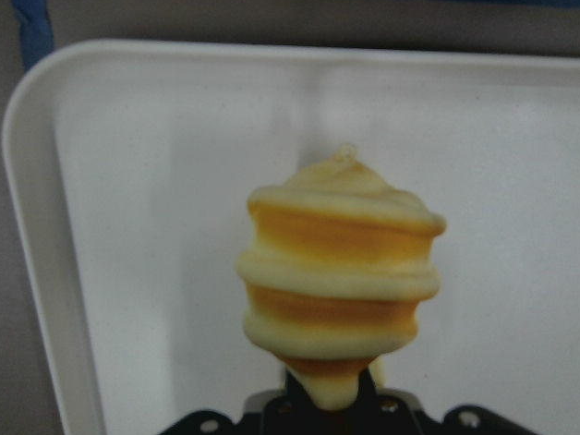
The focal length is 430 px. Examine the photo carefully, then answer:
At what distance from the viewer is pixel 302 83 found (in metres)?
0.138

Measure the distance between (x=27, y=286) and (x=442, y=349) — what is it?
169 mm

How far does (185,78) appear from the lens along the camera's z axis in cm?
13.3

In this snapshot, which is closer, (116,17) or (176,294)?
(116,17)

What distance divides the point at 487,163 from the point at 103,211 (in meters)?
0.137

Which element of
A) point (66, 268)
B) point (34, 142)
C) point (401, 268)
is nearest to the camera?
point (401, 268)

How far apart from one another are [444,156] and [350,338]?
78 mm

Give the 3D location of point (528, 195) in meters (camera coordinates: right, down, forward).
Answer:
(0.091, -0.008, 0.161)

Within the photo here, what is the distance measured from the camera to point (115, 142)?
0.140 meters

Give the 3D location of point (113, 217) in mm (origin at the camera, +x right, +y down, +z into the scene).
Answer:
(-62, 0, 149)

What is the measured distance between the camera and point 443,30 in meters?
0.137

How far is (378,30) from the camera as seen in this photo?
0.135 metres

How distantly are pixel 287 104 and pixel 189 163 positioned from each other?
0.038 meters

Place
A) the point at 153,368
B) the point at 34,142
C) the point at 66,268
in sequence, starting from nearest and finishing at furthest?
1. the point at 34,142
2. the point at 66,268
3. the point at 153,368

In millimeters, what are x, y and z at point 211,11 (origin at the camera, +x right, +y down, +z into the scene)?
(-24, -63, 129)

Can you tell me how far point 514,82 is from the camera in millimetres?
143

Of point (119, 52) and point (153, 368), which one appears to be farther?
point (153, 368)

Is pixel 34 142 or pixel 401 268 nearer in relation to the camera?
pixel 401 268

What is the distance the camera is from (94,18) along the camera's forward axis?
12.7cm

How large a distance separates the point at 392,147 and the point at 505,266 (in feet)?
0.236

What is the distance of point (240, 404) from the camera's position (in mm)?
186

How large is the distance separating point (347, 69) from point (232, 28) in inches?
1.50

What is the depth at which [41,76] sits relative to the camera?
121 millimetres
